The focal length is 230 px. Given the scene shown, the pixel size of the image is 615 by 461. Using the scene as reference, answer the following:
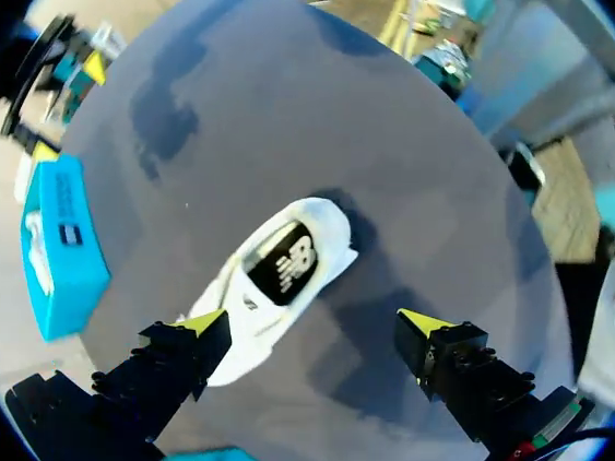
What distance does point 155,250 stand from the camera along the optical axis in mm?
305

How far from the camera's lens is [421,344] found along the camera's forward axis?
74mm

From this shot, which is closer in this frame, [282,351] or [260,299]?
[260,299]

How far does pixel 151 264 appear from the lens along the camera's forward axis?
306 mm

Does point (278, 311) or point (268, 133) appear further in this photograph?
point (268, 133)

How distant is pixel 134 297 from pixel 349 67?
513 millimetres

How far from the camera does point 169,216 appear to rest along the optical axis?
0.996ft

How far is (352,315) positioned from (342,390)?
11.7cm

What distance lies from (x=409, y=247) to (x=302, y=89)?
259 millimetres

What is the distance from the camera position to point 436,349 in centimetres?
6.4

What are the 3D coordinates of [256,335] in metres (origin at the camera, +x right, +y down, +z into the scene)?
(-0.046, 0.093, 0.186)

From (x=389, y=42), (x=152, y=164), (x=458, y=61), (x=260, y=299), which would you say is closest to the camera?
(x=260, y=299)

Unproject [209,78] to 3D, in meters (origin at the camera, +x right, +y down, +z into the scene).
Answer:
(-0.173, -0.262, 0.310)

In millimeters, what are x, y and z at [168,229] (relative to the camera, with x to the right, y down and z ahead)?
(-208, 0, 303)

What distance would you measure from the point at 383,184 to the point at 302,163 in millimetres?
104

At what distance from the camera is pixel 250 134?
0.292 m

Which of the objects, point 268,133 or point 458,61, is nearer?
point 268,133

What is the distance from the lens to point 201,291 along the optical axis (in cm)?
29.1

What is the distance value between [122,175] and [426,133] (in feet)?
1.694

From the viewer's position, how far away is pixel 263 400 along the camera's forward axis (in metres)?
0.272

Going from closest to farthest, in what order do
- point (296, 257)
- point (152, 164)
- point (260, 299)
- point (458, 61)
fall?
point (260, 299), point (296, 257), point (152, 164), point (458, 61)

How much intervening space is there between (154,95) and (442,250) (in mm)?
566

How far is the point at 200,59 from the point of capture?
0.317 m
